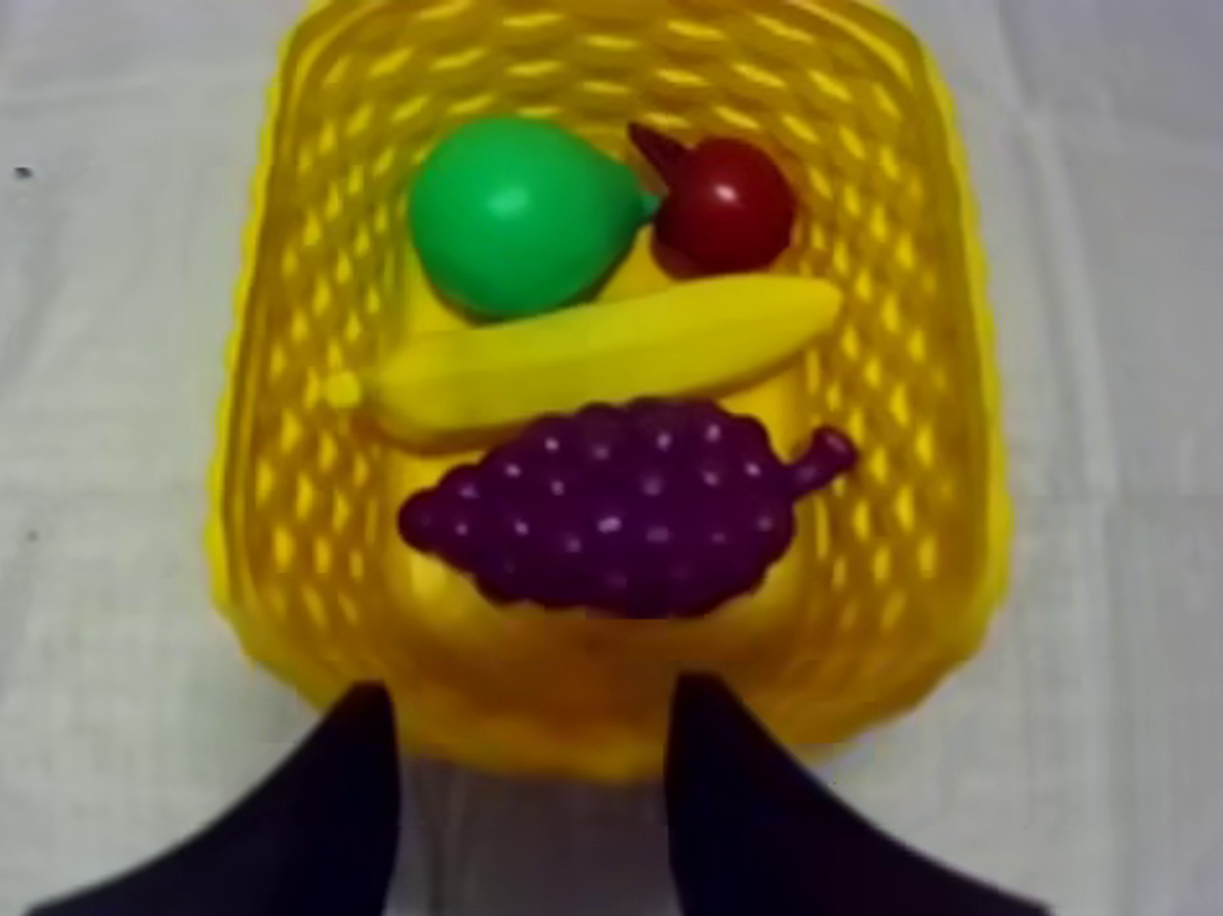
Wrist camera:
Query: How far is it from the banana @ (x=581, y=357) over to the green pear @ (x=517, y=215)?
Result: 1.8 inches
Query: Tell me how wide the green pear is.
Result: 2.7 inches
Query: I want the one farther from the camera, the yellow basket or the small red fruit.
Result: The small red fruit
